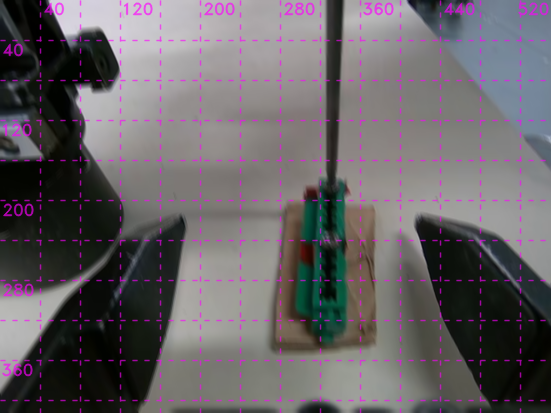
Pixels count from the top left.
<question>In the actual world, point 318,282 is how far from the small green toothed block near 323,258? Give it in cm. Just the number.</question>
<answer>0.8</answer>
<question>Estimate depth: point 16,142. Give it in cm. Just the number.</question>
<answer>6.9</answer>
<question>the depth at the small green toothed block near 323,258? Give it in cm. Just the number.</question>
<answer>9.4</answer>
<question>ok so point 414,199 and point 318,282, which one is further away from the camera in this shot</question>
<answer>point 414,199</answer>
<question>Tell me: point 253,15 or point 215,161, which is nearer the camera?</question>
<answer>point 215,161</answer>
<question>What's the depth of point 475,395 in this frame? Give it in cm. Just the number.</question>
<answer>8.1</answer>
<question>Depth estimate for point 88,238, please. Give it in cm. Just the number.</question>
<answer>10.5</answer>
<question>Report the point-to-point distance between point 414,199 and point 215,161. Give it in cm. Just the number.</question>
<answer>7.7</answer>
